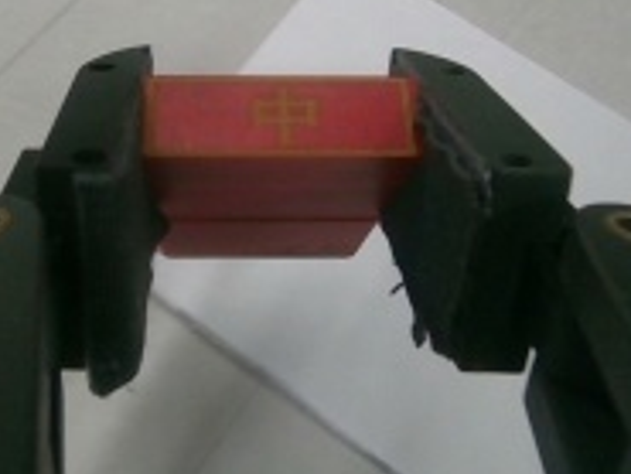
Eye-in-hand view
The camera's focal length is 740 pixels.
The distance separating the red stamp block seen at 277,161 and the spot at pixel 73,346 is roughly 0.03 m.
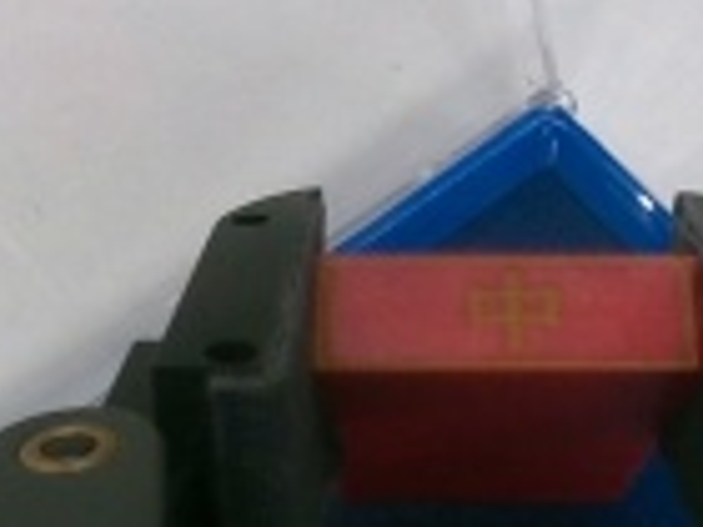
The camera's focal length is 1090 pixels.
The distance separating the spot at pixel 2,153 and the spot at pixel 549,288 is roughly 0.13 m.
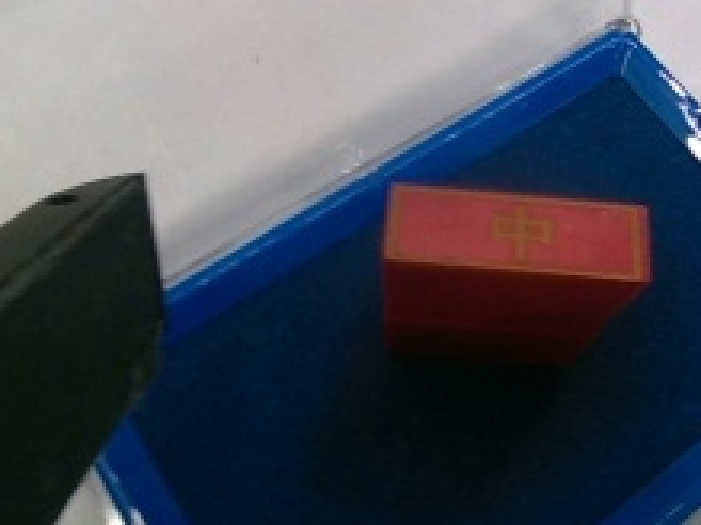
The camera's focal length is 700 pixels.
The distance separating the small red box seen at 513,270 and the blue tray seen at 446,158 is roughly 0.05 m.
